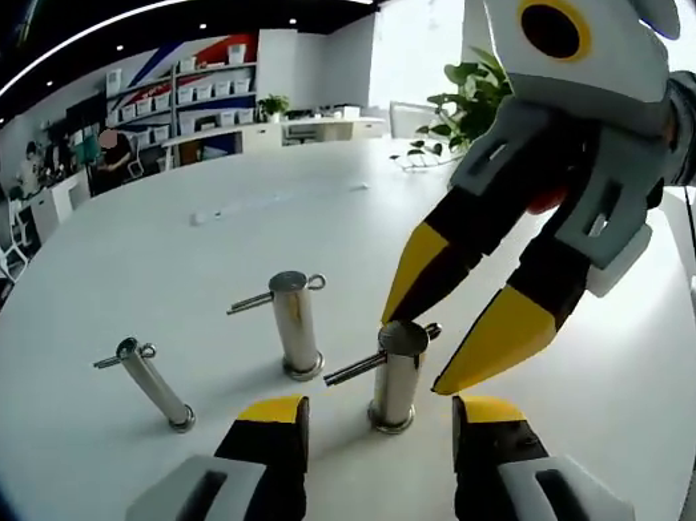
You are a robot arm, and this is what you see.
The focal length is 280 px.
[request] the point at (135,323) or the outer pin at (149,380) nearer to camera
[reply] The outer pin at (149,380).
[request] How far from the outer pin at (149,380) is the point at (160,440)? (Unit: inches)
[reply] Roughly 2.0 in.
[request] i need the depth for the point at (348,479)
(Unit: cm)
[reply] Roughly 10.5 cm.
